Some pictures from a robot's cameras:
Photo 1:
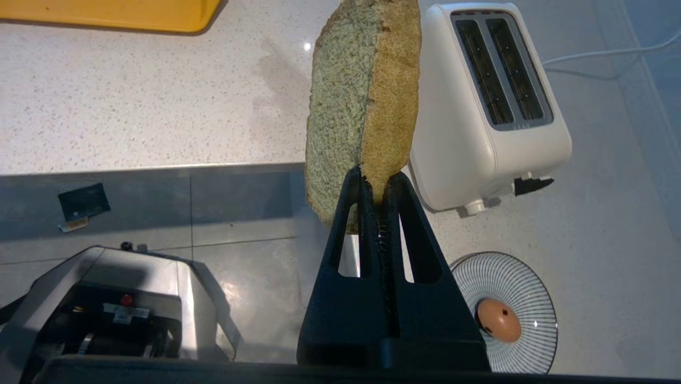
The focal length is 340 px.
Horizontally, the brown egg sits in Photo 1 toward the right.
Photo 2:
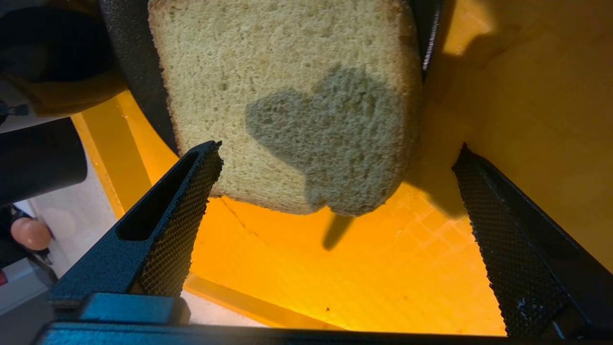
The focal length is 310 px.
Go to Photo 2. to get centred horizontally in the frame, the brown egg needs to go right.
